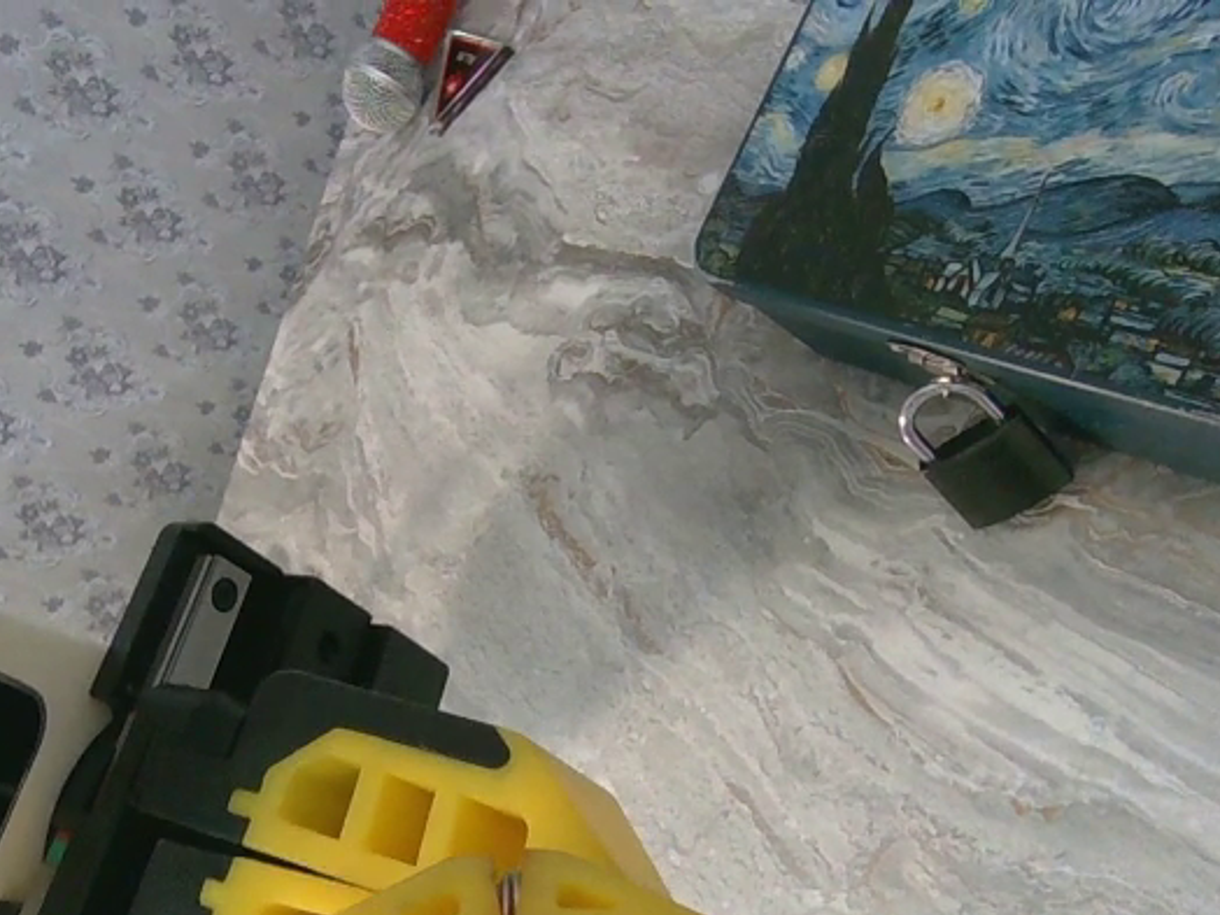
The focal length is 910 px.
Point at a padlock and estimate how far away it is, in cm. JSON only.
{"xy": [997, 466], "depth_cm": 26.5}
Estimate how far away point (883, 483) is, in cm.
31.2
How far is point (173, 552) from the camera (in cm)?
15.9
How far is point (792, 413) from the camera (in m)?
0.342
